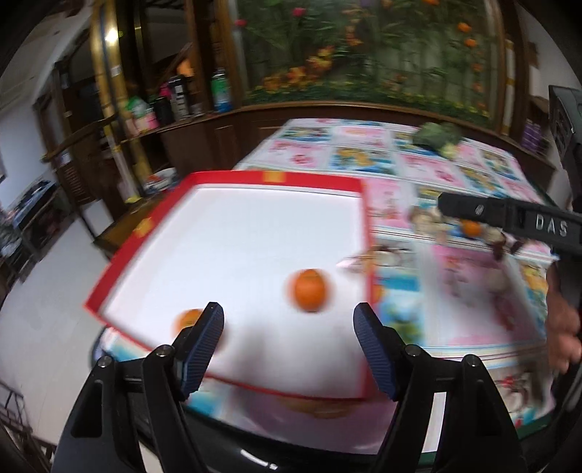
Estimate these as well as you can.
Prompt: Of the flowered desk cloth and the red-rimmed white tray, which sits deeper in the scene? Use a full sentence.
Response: Out of the flowered desk cloth and the red-rimmed white tray, the one further from the camera is the red-rimmed white tray.

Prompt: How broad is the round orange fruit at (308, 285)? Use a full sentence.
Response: The real-world width of the round orange fruit at (308, 285) is close to 2.7 cm.

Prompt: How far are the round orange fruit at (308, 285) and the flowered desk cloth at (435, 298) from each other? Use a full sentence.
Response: The 3D distance between the round orange fruit at (308, 285) and the flowered desk cloth at (435, 298) comes to 12.4 cm.

